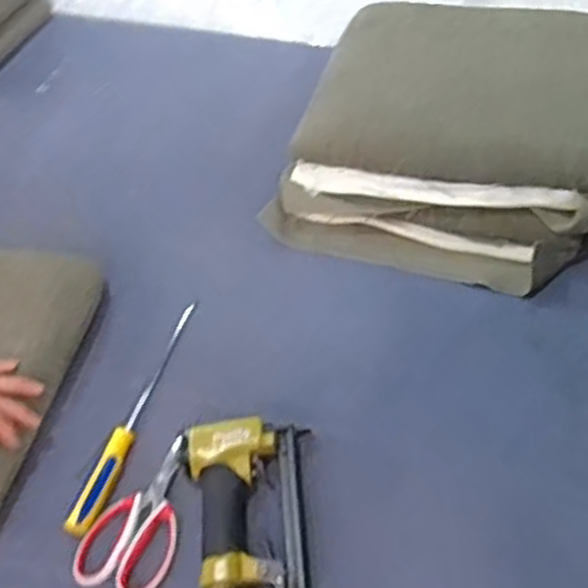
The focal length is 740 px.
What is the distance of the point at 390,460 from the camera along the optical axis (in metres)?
0.876

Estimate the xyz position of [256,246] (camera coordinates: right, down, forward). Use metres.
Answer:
(-0.053, -0.071, 1.111)

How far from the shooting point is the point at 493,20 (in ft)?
3.554

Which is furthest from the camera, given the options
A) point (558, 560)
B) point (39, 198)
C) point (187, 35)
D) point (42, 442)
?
point (187, 35)

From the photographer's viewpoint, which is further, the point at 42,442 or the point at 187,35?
the point at 187,35

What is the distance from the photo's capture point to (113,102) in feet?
4.432

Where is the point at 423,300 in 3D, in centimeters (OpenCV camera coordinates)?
(17.5, 0.9, 100.2)

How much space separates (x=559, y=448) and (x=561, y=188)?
0.330 m

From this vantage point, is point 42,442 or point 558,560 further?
point 42,442

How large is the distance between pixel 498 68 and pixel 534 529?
603 millimetres

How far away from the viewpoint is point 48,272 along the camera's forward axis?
108.7 centimetres

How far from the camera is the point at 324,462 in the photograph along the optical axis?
88.9 centimetres

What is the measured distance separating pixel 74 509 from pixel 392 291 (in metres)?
0.450

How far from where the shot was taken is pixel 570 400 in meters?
0.875

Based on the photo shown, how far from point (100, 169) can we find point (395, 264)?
53.4cm

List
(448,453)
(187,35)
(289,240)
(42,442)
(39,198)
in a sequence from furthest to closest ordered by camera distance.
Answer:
(187,35) > (39,198) > (289,240) > (42,442) > (448,453)

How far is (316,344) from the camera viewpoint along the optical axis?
39.17 inches

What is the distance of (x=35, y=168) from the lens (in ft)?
4.280

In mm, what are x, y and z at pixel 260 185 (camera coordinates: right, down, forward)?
(-52, -168, 1159)

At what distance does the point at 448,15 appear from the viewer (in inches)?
44.70

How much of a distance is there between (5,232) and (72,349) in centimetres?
28.9

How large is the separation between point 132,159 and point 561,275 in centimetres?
71.5

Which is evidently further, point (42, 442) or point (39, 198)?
point (39, 198)
